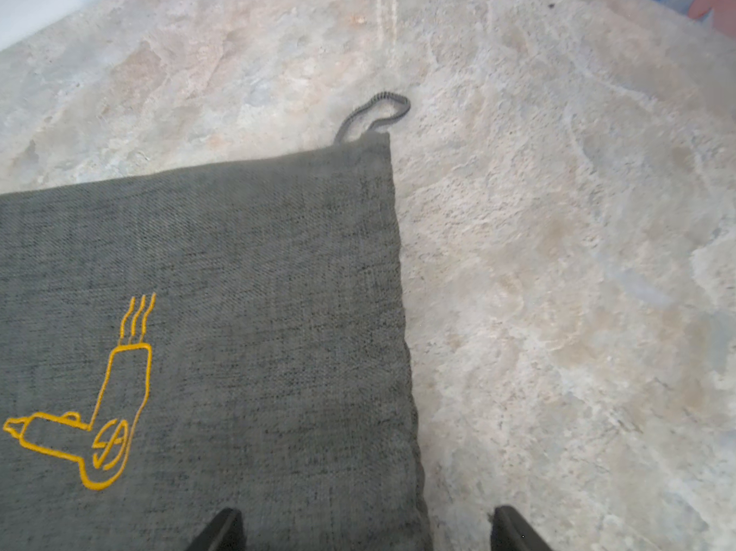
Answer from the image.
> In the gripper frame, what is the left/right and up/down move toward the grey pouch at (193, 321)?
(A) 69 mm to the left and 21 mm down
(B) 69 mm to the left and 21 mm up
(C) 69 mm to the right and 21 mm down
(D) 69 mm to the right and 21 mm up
B
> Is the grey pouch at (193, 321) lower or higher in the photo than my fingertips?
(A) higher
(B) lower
A
